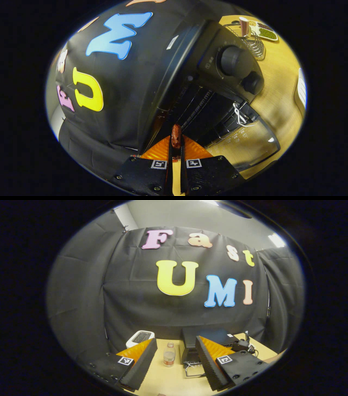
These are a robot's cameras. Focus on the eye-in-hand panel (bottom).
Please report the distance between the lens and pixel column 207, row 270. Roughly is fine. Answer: 0.70 meters
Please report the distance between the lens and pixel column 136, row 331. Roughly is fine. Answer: 0.72 meters
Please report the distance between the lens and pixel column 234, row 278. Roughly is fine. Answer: 0.72 meters
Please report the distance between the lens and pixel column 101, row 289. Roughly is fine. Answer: 0.61 meters
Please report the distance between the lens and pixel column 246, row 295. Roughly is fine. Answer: 0.74 meters
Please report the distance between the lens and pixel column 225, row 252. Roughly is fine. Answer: 0.68 meters
